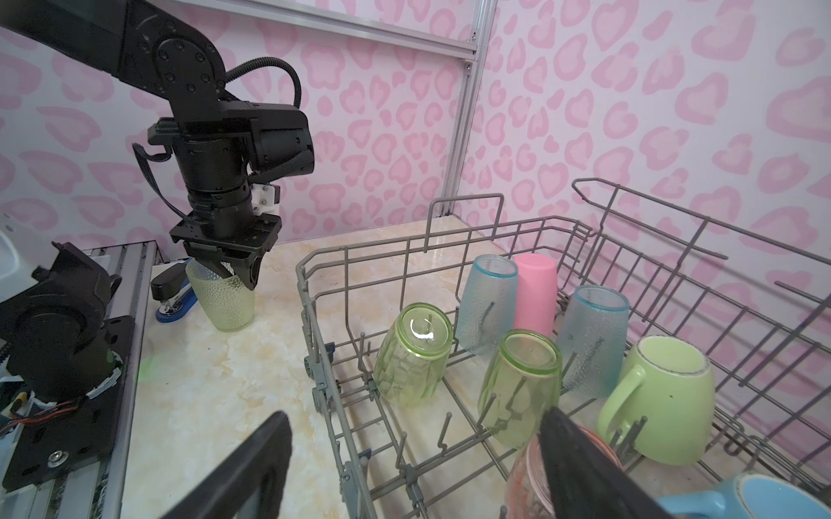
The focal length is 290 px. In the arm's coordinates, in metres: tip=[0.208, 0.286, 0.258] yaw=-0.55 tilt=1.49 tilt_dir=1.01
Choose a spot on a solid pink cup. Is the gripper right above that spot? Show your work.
Solid pink cup: at (538, 267)
Going straight down, the gripper lands: below the image
Error right in the image ~ 0.193 m
Error up in the image ~ 0.286 m
Image right, in the arm's axes = (cos(yaw), sin(yaw)) = (cos(-0.55), sin(-0.55)) = (0.853, -0.523)
Image up, in the arm's axes = (-sin(yaw), cos(yaw)) = (0.523, 0.853)
Move = error right * image right + error up * image up = 0.193 * (0.853, -0.523) + 0.286 * (0.523, 0.853) = (0.314, 0.143) m
Target = tip + move = (0.208, 0.286) + (0.314, 0.143) = (0.522, 0.429) m
Distance to move = sqrt(0.314**2 + 0.143**2) = 0.345 m
Lined up (within 0.02 m)? 0.345 >= 0.02, so no
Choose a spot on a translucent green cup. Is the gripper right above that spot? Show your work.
Translucent green cup: at (523, 377)
Going straight down, the gripper lands: below the image
Error right in the image ~ 0.125 m
Error up in the image ~ 0.128 m
Image right, in the arm's axes = (cos(yaw), sin(yaw)) = (cos(-0.55), sin(-0.55)) = (0.853, -0.523)
Image up, in the arm's axes = (-sin(yaw), cos(yaw)) = (0.523, 0.853)
Move = error right * image right + error up * image up = 0.125 * (0.853, -0.523) + 0.128 * (0.523, 0.853) = (0.174, 0.044) m
Target = tip + move = (0.208, 0.286) + (0.174, 0.044) = (0.382, 0.330) m
Distance to move = sqrt(0.174**2 + 0.044**2) = 0.179 m
Lined up (within 0.02 m)? 0.179 >= 0.02, so no
